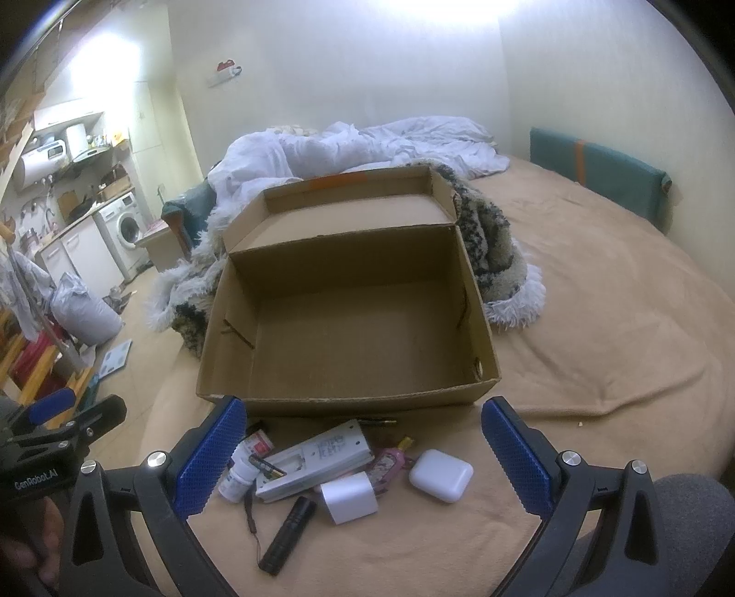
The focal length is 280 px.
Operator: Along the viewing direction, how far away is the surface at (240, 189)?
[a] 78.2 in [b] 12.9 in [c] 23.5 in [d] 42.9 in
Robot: c
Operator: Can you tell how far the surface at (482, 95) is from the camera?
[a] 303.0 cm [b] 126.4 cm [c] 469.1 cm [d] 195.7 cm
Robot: b
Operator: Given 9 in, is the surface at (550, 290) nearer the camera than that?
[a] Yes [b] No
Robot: b
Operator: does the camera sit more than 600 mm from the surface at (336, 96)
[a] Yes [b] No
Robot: a
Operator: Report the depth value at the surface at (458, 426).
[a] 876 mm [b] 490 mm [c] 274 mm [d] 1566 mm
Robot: c
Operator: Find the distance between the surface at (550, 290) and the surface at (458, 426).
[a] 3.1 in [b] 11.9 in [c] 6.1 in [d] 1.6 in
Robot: b
